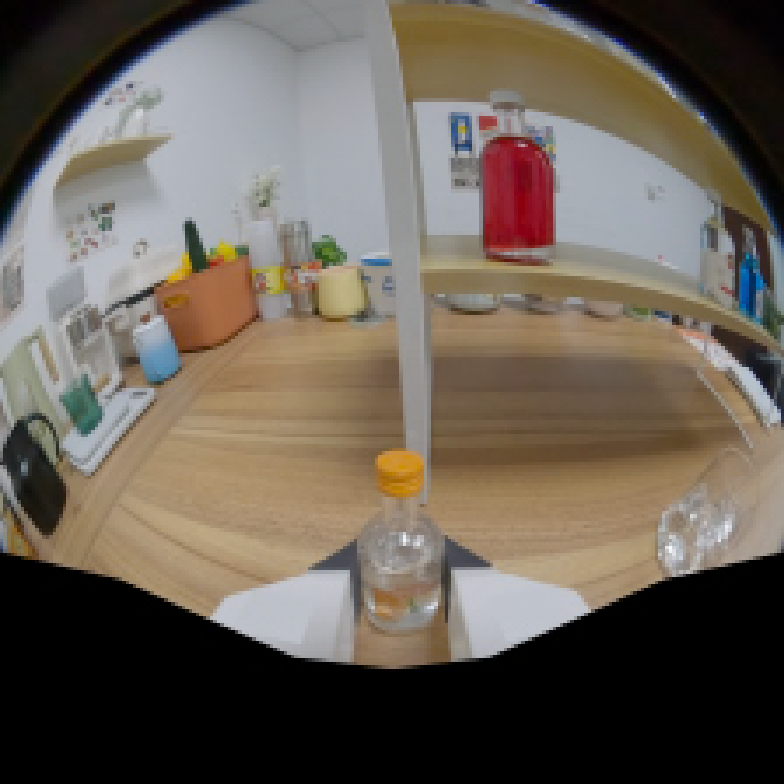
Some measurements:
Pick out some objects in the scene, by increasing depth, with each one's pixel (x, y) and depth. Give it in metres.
- red liquid glass bottle: [516, 173]; 0.101 m
- wooden shelf: [449, 264]; 0.126 m
- blue bottle: [159, 358]; 0.402 m
- orange basket: [211, 306]; 0.472 m
- yellow cup: [341, 292]; 0.520 m

